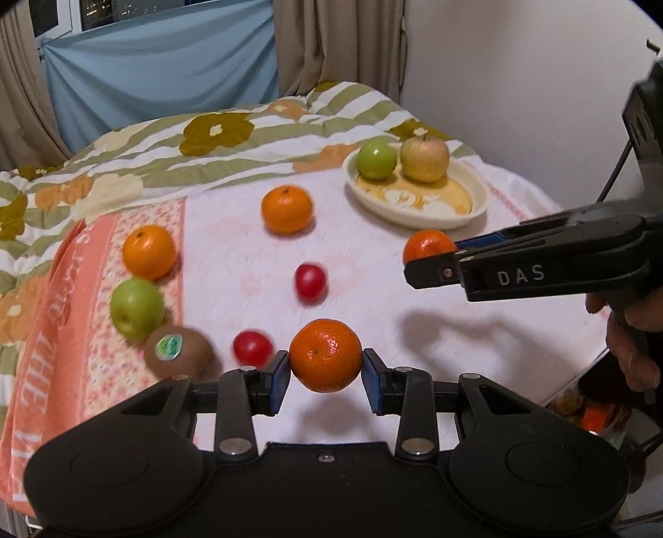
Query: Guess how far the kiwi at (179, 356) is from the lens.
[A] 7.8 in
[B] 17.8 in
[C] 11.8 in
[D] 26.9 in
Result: A
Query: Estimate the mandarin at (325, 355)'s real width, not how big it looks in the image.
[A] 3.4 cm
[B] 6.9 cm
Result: A
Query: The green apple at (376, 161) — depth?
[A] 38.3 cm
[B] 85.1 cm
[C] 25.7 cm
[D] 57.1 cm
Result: A
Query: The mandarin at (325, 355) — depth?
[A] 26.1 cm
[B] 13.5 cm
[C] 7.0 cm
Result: B
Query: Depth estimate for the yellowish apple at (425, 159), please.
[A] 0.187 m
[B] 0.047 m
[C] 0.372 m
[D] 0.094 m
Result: C
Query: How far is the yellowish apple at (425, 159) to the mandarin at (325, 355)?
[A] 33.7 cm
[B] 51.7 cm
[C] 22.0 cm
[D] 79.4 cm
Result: A
